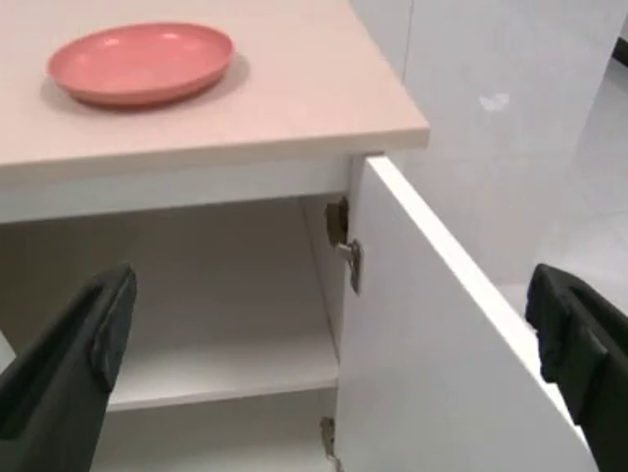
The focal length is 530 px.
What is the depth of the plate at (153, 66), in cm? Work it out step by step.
Actual size ≈ 16.7 cm
Edge pixels: (47, 66), (230, 66)
Size in the image = 230 - 47 = 183 px
Depth = focal length · actual size / size in the image = 530 · 16.7 / 183 = 48.4 cm
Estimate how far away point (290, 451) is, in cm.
88.7
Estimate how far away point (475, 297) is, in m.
0.314
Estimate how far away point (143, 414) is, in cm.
92.9
